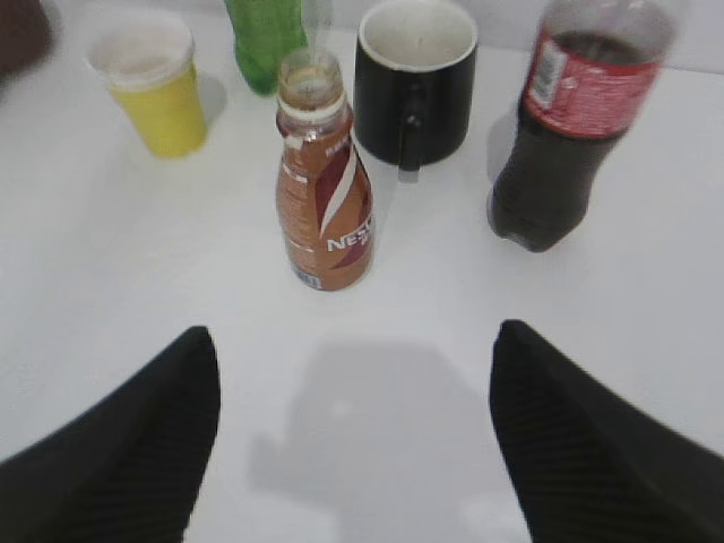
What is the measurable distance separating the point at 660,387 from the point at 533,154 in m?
0.146

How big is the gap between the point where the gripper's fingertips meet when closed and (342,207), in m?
0.176

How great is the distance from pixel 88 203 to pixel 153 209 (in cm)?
4.8

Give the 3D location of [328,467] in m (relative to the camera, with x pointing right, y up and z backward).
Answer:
(-0.019, -0.113, -0.291)

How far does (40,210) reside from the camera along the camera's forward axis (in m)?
0.394

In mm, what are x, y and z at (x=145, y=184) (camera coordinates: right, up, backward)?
(-160, 48, -407)

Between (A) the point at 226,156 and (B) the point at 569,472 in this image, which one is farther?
(A) the point at 226,156

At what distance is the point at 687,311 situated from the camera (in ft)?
1.102

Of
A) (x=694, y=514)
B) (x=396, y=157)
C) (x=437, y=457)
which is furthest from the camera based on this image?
(x=396, y=157)

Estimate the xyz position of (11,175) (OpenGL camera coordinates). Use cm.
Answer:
(-25.9, 5.5, -41.1)

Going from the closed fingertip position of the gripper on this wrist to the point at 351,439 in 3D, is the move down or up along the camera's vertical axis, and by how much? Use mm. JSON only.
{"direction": "down", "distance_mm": 76}

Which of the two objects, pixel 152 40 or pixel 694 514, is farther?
pixel 152 40

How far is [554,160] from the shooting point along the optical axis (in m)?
0.296

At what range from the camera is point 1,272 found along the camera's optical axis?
1.202 feet

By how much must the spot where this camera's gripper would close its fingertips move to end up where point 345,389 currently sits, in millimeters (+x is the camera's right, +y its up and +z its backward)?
(-10, -53, -192)

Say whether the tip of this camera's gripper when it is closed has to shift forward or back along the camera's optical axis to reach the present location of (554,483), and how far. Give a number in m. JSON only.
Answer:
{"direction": "back", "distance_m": 0.032}

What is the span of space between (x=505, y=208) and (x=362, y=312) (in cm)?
11.2

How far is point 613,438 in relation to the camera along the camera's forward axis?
7.5 centimetres

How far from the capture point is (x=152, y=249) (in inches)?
14.74

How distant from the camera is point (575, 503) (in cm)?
8.1

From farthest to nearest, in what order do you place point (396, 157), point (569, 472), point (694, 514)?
point (396, 157)
point (569, 472)
point (694, 514)

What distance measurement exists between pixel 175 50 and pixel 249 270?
0.549 feet

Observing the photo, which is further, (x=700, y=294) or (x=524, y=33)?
(x=524, y=33)

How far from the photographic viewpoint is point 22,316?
348mm

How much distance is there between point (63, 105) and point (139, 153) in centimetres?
8.8

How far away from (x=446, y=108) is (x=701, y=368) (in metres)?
0.217

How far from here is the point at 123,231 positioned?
0.384 metres
